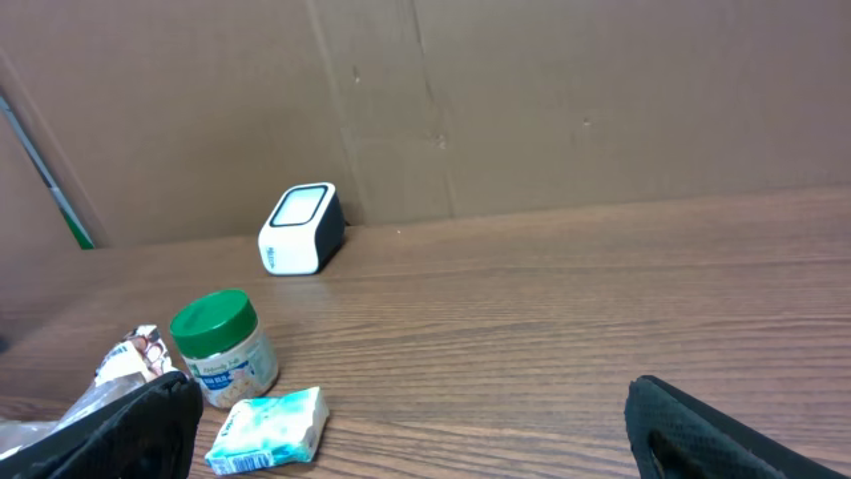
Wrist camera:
1. fingertips—the green-lidded jar at (220, 337) distance?
1. 658 millimetres
2. 301 millimetres
3. 137 millimetres
4. 63 millimetres
2.
2. fingertips—the small teal packet at (270, 433) distance?
1. 83 millimetres
2. 254 millimetres
3. 445 millimetres
4. 145 millimetres
2.
